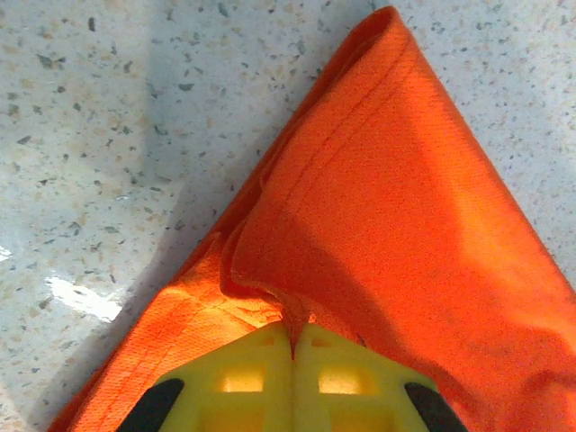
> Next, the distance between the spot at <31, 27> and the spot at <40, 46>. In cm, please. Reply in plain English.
The distance separating the spot at <31, 27> and the spot at <40, 46> is roughly 0.4 centimetres.
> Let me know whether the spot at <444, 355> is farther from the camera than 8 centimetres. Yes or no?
Yes
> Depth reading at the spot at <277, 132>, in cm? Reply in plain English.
Relative to the camera, the spot at <277, 132> sits at a depth of 12.5 centimetres.
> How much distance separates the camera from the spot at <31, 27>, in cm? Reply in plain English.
The spot at <31, 27> sits 9.0 centimetres from the camera.
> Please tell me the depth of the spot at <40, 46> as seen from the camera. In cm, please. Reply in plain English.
The camera's distance to the spot at <40, 46> comes out to 9.1 centimetres.
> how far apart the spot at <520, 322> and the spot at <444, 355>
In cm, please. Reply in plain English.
The distance of the spot at <520, 322> from the spot at <444, 355> is about 6.0 centimetres.
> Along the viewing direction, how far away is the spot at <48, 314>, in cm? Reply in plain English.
The spot at <48, 314> lies at roughly 11.3 centimetres from the camera.
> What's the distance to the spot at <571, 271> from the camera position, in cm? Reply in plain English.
The distance between the lens and the spot at <571, 271> is 24.3 centimetres.
